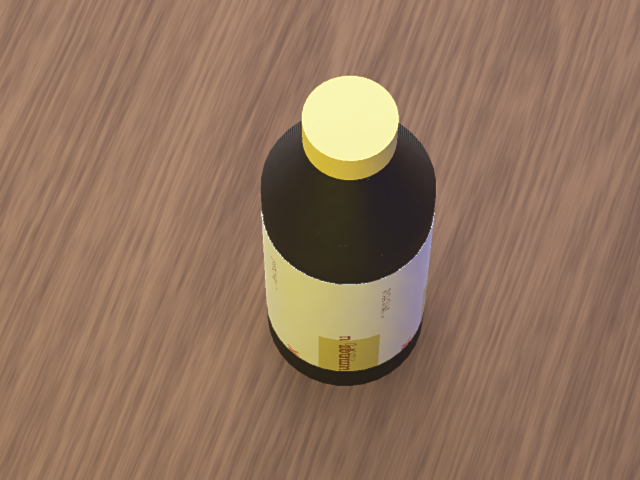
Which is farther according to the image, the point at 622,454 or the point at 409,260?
the point at 622,454

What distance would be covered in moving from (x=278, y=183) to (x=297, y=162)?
0.54 inches

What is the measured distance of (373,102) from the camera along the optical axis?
2.230ft

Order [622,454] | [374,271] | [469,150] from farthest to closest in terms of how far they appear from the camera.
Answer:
1. [469,150]
2. [622,454]
3. [374,271]

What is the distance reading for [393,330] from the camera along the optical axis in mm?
769

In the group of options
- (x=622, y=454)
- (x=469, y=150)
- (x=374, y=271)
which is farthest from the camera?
(x=469, y=150)

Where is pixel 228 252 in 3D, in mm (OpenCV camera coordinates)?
(-35, 5, 827)

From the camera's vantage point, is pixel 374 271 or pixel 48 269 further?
pixel 48 269

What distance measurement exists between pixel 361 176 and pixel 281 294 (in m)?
0.087

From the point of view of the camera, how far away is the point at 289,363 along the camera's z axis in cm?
80.7

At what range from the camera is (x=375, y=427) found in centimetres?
79.7

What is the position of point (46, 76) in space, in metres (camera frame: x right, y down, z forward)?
(-0.108, -0.064, 0.860)

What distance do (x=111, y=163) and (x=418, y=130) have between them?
0.393 ft

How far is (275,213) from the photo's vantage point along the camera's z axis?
2.332 ft

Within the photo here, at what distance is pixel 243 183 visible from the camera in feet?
2.754

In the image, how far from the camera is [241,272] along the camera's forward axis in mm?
823

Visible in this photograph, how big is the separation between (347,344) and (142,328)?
8.9 centimetres

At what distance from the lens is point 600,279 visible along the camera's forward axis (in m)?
0.822

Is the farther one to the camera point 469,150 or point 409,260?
point 469,150

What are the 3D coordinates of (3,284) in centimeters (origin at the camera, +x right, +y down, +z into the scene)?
(-11.9, 1.7, 82.1)

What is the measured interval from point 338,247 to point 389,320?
0.208ft

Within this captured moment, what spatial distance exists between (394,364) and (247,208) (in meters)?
0.087

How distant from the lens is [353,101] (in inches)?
26.77
